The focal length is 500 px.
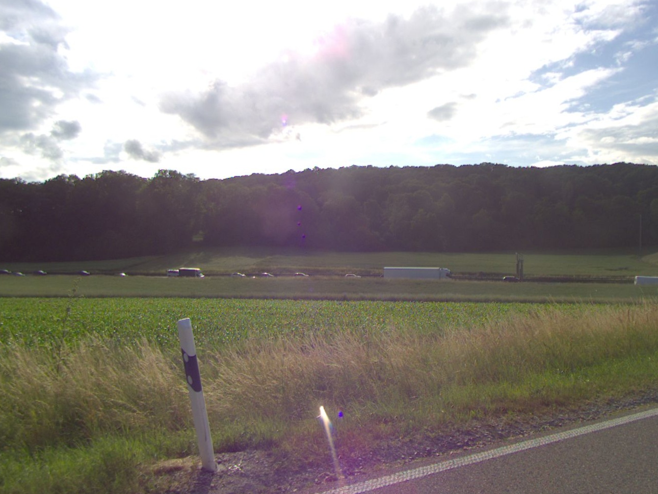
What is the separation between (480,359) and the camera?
25.0 feet

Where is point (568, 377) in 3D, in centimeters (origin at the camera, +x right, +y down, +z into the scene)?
(296, 157, 633)

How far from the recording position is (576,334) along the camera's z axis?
8.83 m

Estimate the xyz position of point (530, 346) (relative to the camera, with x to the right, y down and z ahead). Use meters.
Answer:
(3.25, 1.55, 8.21)

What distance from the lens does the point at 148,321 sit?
812 inches

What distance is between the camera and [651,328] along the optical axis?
9.92 m

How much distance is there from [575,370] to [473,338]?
1399 millimetres

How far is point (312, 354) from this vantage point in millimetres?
6944

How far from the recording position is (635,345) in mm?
9498

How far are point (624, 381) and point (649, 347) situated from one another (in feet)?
8.13

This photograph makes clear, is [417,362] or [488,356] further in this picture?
[488,356]

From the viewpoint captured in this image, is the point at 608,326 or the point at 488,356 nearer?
the point at 488,356

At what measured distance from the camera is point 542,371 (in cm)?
680

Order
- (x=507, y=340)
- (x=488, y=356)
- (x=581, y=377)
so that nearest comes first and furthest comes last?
1. (x=581, y=377)
2. (x=488, y=356)
3. (x=507, y=340)

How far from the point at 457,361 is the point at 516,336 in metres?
1.29

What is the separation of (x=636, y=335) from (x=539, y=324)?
3112mm

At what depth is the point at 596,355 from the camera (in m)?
8.28

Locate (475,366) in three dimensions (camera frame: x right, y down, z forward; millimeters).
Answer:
(2187, 1714, 7548)

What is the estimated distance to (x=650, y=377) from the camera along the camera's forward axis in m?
6.81

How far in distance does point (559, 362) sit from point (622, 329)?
2.89 m

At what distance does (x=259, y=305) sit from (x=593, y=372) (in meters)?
29.2

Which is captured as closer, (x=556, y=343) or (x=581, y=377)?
(x=581, y=377)

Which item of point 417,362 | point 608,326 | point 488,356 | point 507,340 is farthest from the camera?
point 608,326
